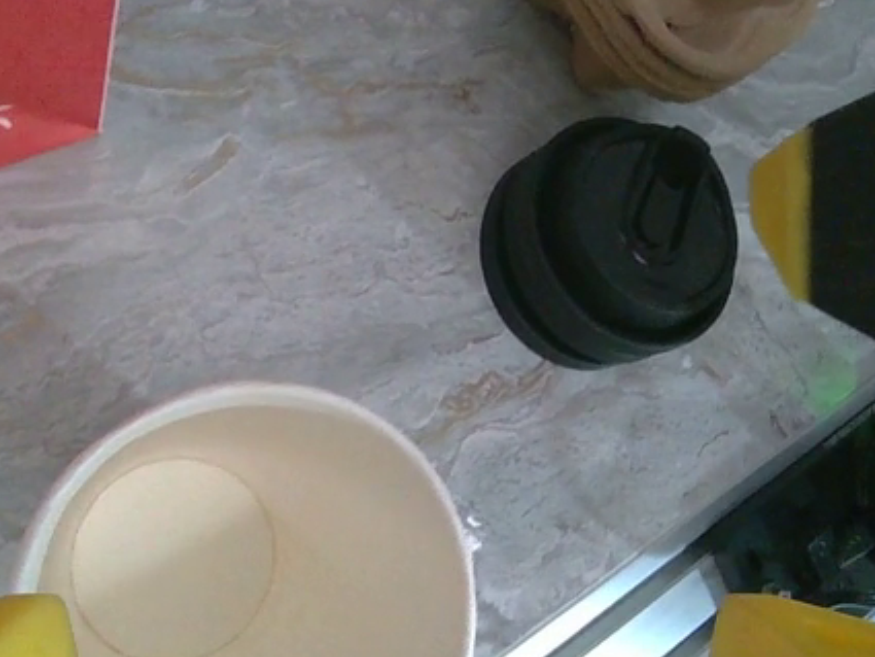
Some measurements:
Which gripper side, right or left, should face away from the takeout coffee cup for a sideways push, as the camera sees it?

Right

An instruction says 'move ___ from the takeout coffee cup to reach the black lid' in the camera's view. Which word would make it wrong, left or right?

Left

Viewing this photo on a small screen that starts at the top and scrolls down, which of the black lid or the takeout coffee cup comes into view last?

The takeout coffee cup

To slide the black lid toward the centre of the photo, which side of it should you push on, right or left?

Right

